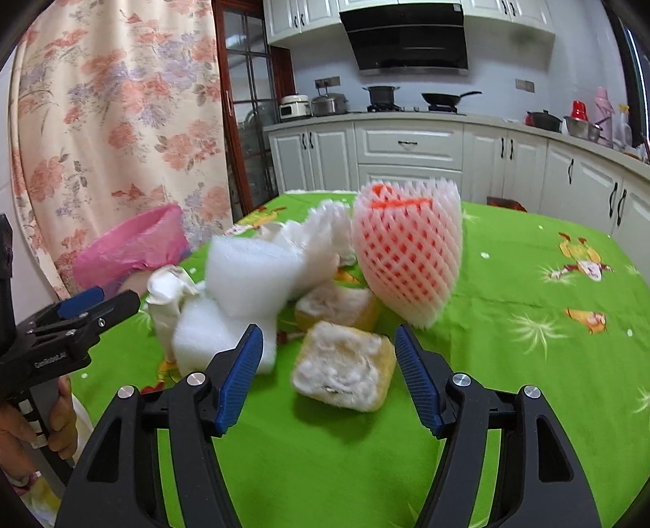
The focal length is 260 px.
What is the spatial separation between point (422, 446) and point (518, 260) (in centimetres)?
26.9

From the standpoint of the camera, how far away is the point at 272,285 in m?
0.20

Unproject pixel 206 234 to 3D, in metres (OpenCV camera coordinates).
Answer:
(-0.379, -0.096, 0.750)

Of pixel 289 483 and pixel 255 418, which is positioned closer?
pixel 289 483

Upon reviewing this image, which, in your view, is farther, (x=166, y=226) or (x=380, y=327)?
(x=166, y=226)

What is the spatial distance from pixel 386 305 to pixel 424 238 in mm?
82

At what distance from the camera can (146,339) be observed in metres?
0.24

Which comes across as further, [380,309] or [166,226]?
[166,226]

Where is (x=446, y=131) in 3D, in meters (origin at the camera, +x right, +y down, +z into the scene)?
(0.757, -0.831, 1.309)

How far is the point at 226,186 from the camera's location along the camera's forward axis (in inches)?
31.15

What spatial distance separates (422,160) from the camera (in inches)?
58.67

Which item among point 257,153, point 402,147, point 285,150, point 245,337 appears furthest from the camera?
point 257,153

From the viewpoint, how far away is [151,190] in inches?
20.65

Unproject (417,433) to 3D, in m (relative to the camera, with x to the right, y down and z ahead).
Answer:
(0.061, 0.112, 0.133)

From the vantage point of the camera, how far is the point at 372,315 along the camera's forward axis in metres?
0.21

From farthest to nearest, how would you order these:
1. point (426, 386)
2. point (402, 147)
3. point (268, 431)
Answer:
point (402, 147) → point (268, 431) → point (426, 386)

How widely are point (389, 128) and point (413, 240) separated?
1630mm

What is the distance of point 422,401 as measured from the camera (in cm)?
7.5

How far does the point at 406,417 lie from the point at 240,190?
6.933 feet

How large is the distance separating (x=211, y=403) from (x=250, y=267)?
5.29 inches

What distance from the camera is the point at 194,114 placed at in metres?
0.61

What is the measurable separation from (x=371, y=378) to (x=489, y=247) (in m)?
0.27

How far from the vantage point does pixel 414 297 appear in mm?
177
